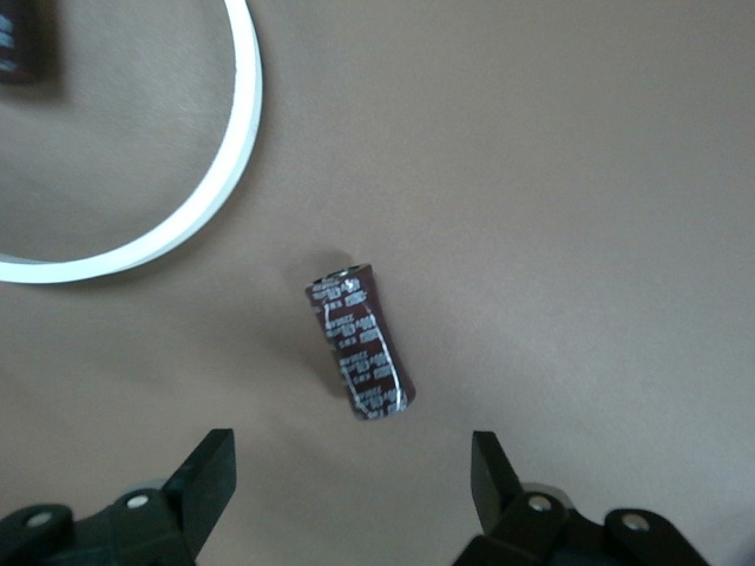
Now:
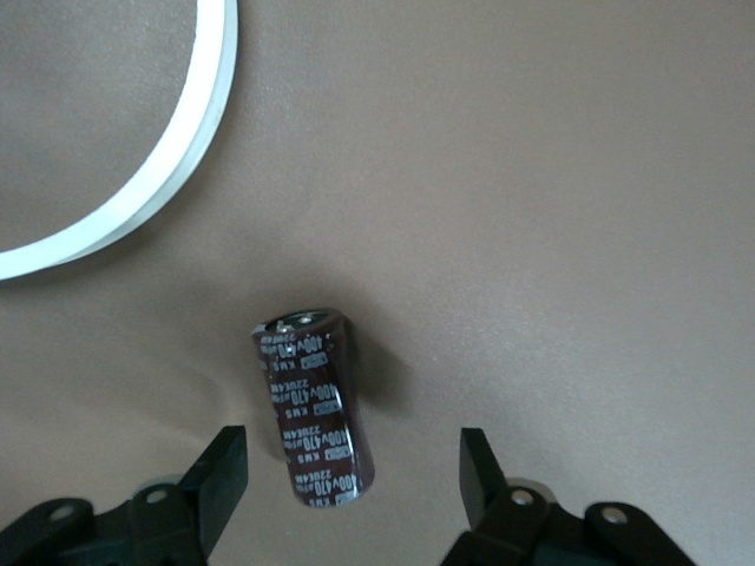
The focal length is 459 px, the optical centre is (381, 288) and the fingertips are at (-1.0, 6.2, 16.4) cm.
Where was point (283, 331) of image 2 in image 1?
[328, 280]
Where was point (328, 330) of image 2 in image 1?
[363, 274]
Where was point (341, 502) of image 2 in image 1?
[392, 412]
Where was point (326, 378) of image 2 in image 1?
[366, 311]
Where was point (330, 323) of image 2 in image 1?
[364, 268]
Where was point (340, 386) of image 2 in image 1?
[378, 316]
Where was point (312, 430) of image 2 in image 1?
[361, 355]
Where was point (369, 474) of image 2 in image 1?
[411, 389]
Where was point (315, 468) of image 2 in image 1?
[368, 386]
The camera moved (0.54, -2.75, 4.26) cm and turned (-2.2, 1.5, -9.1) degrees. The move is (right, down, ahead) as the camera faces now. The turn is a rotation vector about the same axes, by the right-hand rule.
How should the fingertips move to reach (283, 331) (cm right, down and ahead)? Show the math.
Match in image 1: (328, 280)
Lens distortion: small
Corrected for the turn = (328, 280) rotated by (2.2, -1.5, 9.1) degrees = (319, 253)
Shift in y = 253 - 331 = -78 px
Pixels from centre = 253 - 288 = -35 px
Depth = (focal length * move down - pixels from centre * move ahead) / shift = (459 * (-2.75) - (-35) * 4.26) / (-78) = (-1262.25 - (-149.1)) / (-78) = -1113.15 / (-78) = 14.3 cm
Right of the camera = (x - centre x) * depth / focal length = (283 - 381) * 14.3 / 459 = -3.1 cm
Down from the camera = (y - centre y) * depth / focal length = (331 - 288) * 14.3 / 459 = 1.3 cm
Offset = (right, down, depth) - fingertips = (-3.1, 1.3, 14.3) - (-1.0, 6.2, 16.4) = (-2.1, -4.9, -2.1) cm
Between the fingers? no
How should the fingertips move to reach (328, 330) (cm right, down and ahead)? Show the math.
Match in image 1: (363, 274)
Lens distortion: small
Corrected for the turn = (363, 274) rotated by (2.2, -1.5, 9.1) degrees = (355, 253)
Shift in y = 253 - 330 = -77 px
Pixels from centre = 253 - 288 = -35 px
Depth = (focal length * move down - pixels from centre * move ahead) / shift = (459 * (-2.75) - (-35) * 4.26) / (-77) = (-1262.25 - (-149.1)) / (-77) = -1113.15 / (-77) = 14.5 cm
Right of the camera = (x - centre x) * depth / focal length = (328 - 381) * 14.5 / 459 = -1.7 cm
Down from the camera = (y - centre y) * depth / focal length = (330 - 288) * 14.5 / 459 = 1.3 cm
Offset = (right, down, depth) - fingertips = (-1.7, 1.3, 14.5) - (-1.0, 6.2, 16.4) = (-0.7, -4.9, -1.9) cm
Between the fingers? no
